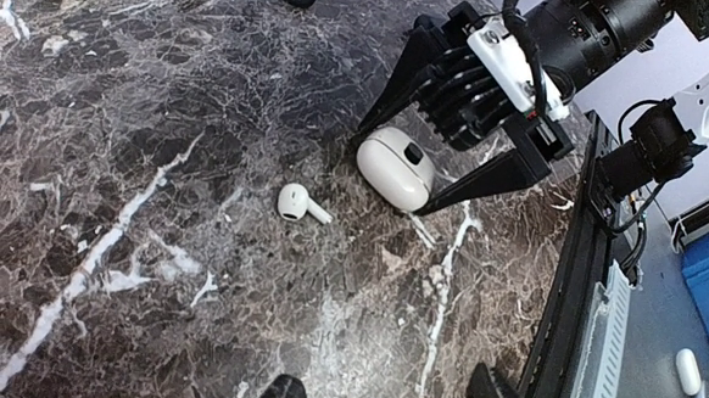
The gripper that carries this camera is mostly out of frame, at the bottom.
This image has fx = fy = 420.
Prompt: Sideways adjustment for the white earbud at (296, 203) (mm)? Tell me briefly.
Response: 44 millimeters left or so.

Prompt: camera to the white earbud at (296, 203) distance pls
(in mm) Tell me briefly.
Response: I'd estimate 203 millimeters.

